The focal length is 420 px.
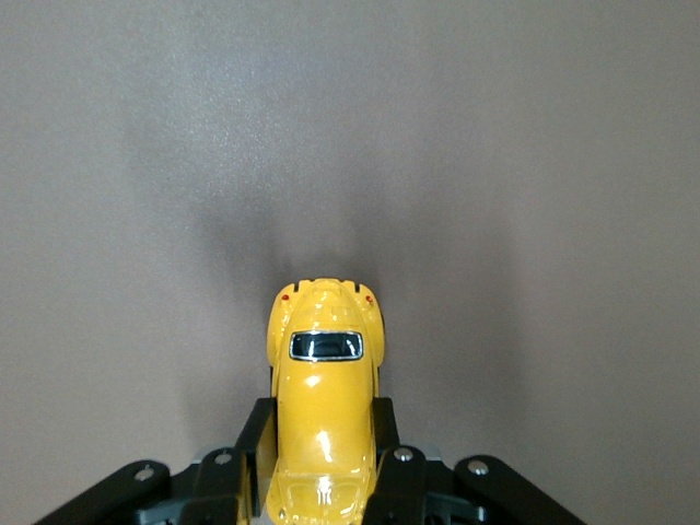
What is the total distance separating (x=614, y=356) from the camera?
0.20 metres

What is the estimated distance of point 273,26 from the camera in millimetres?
170

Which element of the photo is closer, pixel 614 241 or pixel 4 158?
pixel 4 158

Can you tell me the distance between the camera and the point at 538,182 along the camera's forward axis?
0.618ft

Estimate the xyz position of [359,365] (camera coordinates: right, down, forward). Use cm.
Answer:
(0.2, 3.5, 14.8)

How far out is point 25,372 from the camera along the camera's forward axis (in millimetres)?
179

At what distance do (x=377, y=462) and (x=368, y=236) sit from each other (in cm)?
9.3

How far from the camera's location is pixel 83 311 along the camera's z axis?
17.8cm

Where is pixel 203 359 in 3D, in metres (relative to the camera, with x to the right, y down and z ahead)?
(-0.065, 0.042, 0.185)

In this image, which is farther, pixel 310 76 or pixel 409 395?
pixel 409 395

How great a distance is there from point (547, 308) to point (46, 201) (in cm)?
22.2

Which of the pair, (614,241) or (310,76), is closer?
(310,76)

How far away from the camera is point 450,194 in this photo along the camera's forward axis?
0.18m

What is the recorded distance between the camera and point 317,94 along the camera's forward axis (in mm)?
175

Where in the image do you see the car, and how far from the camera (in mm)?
(323, 372), 145 mm

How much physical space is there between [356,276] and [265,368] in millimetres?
58

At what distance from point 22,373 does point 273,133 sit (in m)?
0.15

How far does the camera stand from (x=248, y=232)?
18.0cm
